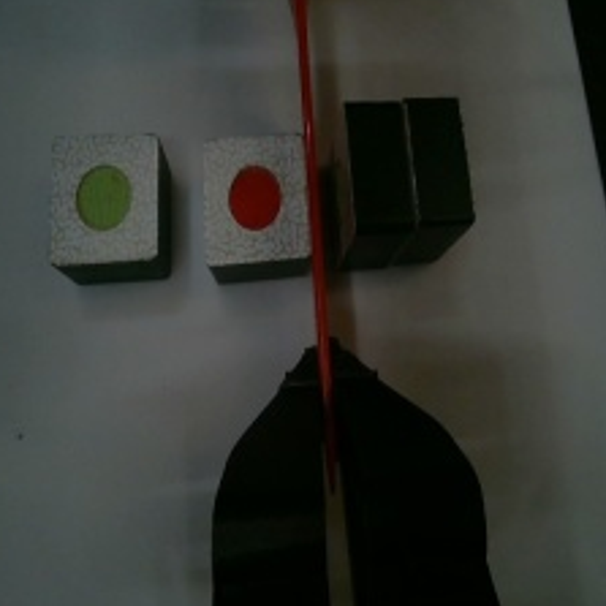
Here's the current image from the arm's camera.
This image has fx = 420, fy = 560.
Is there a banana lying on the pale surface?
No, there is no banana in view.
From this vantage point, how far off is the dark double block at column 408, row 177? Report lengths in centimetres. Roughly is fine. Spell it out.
Thirteen centimetres
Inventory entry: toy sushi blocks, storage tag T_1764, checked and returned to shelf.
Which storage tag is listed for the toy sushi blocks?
The listed storage tag is T_1764.
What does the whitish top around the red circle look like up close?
It has a fine, crackled texture in white and grey.
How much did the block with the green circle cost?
Can't tell from the photo.
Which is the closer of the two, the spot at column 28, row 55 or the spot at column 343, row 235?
The spot at column 343, row 235
